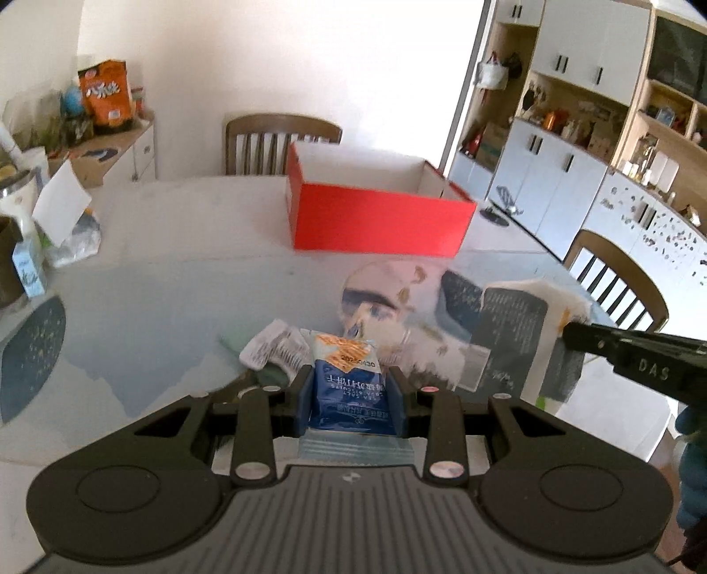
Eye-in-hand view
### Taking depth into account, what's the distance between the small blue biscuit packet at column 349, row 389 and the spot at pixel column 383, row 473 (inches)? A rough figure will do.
My estimate is 3 inches.

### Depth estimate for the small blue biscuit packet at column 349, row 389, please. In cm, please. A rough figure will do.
Around 14 centimeters.

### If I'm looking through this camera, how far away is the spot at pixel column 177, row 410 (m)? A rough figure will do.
I'd say 0.09 meters.

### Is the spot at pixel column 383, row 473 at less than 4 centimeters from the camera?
no

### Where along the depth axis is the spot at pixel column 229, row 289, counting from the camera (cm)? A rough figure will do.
Roughly 39 centimeters.

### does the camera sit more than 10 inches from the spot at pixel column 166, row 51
yes

